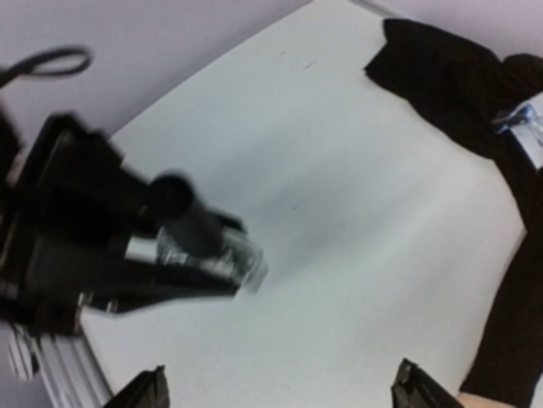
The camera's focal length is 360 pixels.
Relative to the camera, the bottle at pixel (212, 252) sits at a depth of 0.12 m.
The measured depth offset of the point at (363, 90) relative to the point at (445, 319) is 0.17 m.
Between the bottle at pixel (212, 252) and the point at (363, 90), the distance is 0.46 m.
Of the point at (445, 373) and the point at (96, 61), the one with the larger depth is the point at (96, 61).
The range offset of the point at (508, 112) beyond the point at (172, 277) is 0.25 m.
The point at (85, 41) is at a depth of 0.47 m.
